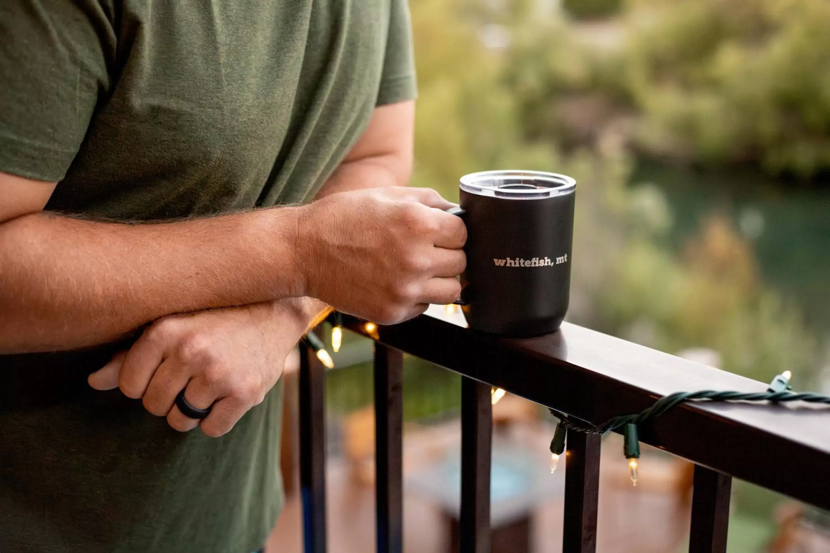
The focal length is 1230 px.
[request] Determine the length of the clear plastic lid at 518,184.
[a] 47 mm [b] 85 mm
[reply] b
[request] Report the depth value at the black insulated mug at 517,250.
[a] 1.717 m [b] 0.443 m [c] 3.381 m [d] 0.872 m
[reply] d
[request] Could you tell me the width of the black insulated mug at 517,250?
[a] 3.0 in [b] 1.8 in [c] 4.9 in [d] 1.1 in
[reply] a
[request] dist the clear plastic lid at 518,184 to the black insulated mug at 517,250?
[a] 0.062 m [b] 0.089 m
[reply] a
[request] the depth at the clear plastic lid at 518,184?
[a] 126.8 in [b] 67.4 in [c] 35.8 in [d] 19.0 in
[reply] c
